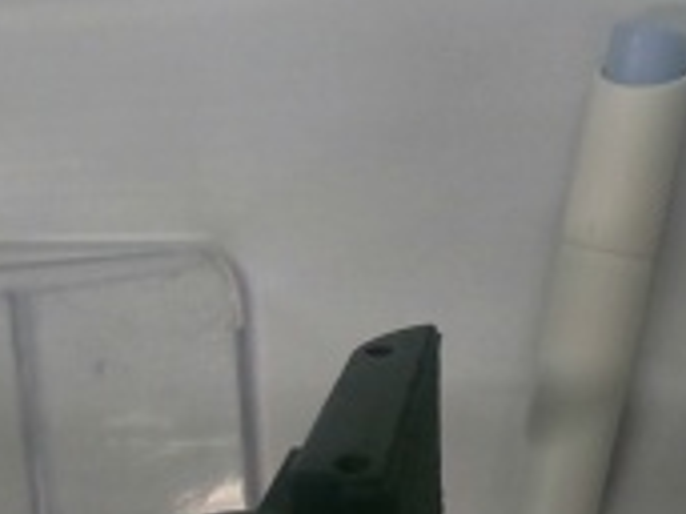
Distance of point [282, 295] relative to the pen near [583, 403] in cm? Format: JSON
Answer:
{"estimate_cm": 5.2}
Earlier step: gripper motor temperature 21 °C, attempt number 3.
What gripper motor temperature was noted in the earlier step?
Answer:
21 °C
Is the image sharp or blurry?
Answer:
Blurry and low in detail
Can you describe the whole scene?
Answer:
The camera looks at a plain, pale grey surface with a dark gripper finger coming in from the bottom. Part of a clear plastic container is at the lower left, and a white, marker-like cylinder with a light blue end lies along the right side.
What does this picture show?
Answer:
A dark gripper finger reaches over a pale surface, with a clear plastic container on the left and a white marker-like object with a light blue end on the right.
